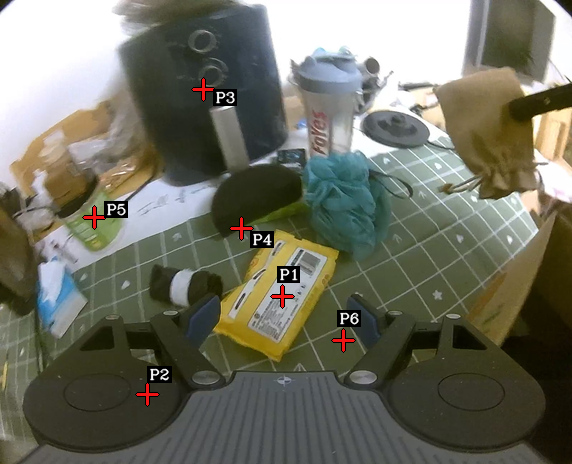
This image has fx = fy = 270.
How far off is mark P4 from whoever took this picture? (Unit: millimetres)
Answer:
365mm
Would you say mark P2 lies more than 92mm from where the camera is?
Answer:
no
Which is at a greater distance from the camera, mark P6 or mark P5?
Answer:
mark P5
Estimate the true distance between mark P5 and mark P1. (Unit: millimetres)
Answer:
303mm
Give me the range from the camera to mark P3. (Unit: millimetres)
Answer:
303mm
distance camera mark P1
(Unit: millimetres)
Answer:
262mm
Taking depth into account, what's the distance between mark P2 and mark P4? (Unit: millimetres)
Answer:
324mm
